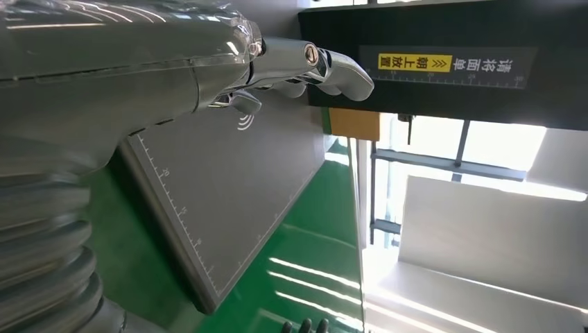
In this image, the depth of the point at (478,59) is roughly 0.35 metres.
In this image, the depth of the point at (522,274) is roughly 2.65 metres.
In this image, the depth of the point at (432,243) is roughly 3.00 metres.
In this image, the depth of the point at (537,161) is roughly 2.30 metres.
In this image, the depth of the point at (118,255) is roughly 0.26 metres.
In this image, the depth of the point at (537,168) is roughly 2.33 metres.
